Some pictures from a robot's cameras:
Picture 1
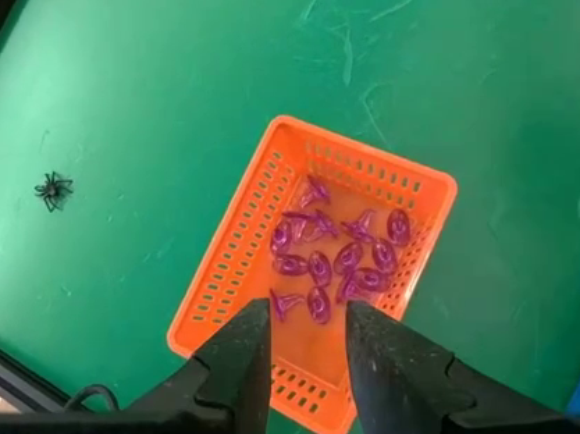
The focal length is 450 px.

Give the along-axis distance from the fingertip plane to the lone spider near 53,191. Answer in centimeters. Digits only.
26.1
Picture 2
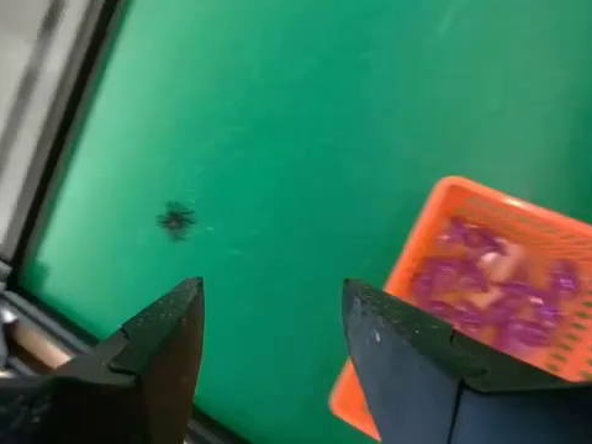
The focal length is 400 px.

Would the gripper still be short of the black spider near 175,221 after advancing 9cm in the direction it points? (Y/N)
Y.
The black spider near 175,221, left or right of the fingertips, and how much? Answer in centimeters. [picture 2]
6.4 to the left
